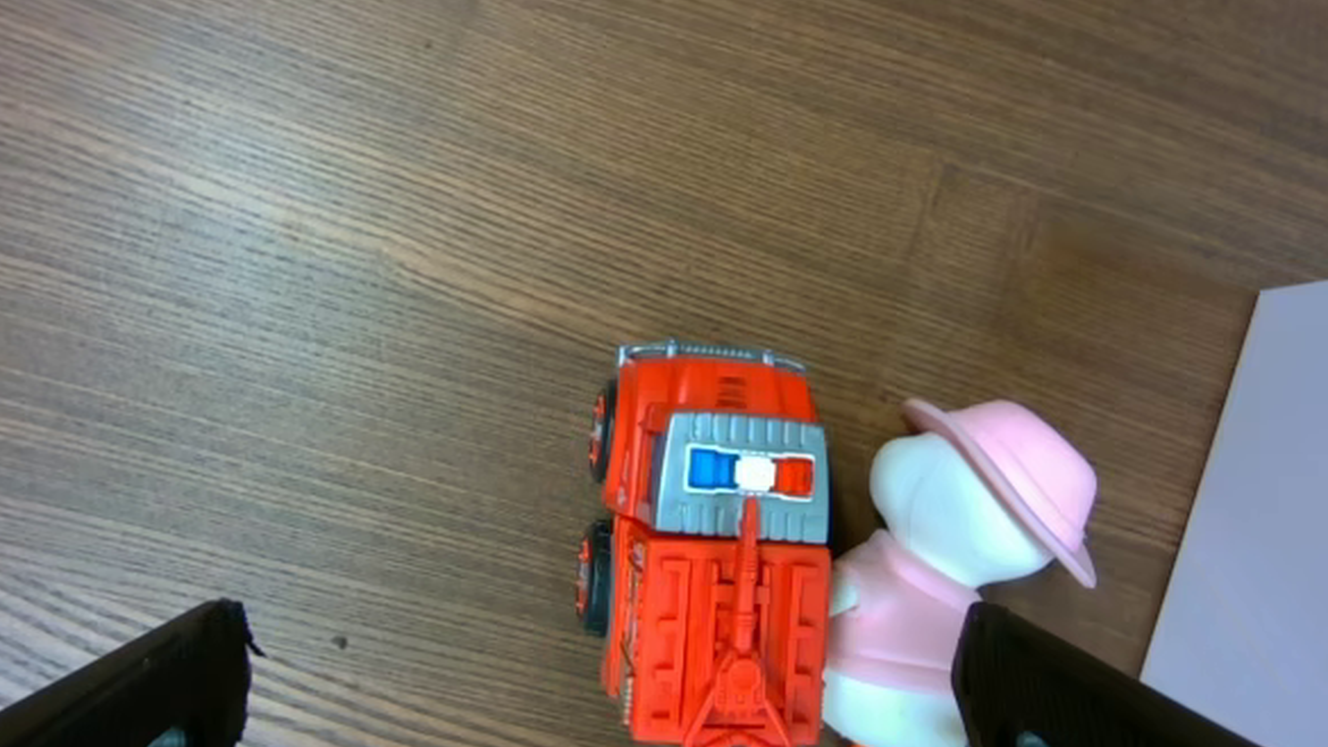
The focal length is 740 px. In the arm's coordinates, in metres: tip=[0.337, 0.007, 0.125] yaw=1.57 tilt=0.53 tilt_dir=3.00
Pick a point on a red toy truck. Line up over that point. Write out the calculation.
Red toy truck: at (704, 557)
Where the gripper would land: (570, 515)
Gap right in the image ≈ 0.028 m
Gap up in the image ≈ -0.002 m
Image right, in the arm's axes = (cos(yaw), sin(yaw)) = (cos(1.57), sin(1.57)) = (0.001, 1.000)
Image up, in the arm's axes = (-sin(yaw), cos(yaw)) = (-1.000, 0.001)
Move = gap right × image right + gap up × image up = 0.028 × (0.001, 1.000) + (-0.002) × (-1.000, 0.001) = (0.002, 0.028) m
Goal = tip + move = (0.337, 0.007) + (0.002, 0.028) = (0.339, 0.035) m
Length of the move = √(0.002² + 0.028²) = 0.028 m
Lined up to begin with (within 0.02 m)? 0.028 ≥ 0.02, so no
